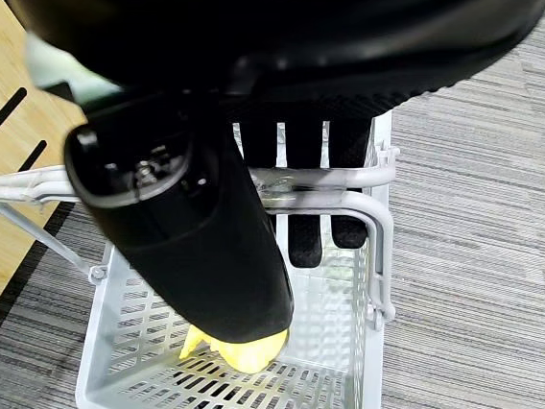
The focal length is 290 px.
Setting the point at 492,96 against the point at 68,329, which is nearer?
the point at 68,329

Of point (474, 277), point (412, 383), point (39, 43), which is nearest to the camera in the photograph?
point (39, 43)

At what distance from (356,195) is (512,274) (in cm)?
77.5

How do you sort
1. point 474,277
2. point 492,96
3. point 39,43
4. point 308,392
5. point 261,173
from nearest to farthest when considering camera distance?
point 39,43 < point 261,173 < point 308,392 < point 474,277 < point 492,96

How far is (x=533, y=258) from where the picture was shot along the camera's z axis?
67.1 cm

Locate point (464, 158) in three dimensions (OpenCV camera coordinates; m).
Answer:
(0.558, -0.132, 0.826)

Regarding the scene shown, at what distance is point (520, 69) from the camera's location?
1041mm

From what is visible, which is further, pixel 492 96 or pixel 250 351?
pixel 492 96

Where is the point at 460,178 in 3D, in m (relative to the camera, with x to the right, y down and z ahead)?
(0.522, -0.073, 0.792)

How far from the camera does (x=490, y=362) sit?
1.834ft

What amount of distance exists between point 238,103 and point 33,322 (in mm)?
779

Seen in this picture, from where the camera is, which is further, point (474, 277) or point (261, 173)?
point (474, 277)

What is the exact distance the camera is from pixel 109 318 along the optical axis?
0.299 metres

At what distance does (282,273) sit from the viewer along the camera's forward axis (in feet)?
0.259

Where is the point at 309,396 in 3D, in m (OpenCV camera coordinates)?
(0.040, 0.206, 0.304)

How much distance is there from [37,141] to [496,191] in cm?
107.1

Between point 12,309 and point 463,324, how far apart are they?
0.955 m

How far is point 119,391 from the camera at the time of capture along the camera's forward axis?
28.5 cm

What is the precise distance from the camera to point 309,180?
10.6cm

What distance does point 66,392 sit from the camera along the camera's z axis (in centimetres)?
54.2

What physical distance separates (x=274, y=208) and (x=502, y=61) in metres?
1.387

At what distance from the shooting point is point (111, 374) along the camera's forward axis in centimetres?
29.4

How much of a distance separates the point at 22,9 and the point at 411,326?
701 mm
